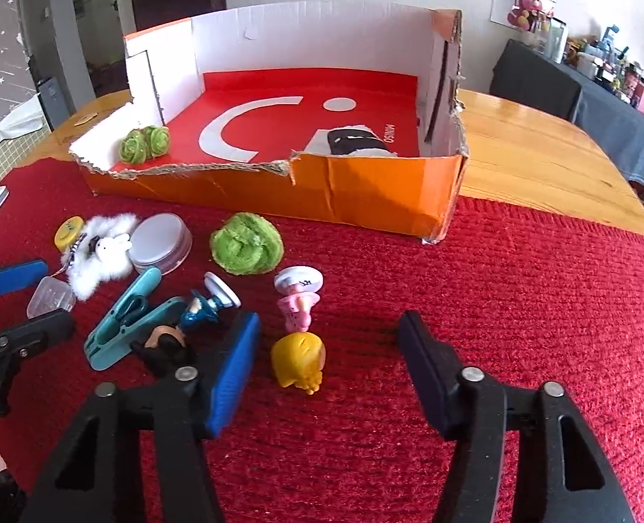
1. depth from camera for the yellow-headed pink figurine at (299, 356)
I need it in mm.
100 millimeters.
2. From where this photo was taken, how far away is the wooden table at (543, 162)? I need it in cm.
Close to 21.8 centimeters.
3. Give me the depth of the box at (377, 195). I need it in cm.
Somewhere near 12.5 centimeters.
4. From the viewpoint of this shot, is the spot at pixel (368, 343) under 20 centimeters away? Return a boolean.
true
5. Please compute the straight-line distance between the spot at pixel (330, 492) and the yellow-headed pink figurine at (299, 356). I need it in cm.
Estimated: 5.5 centimeters.
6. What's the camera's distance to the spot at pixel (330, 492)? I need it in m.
Approximately 0.082 meters.
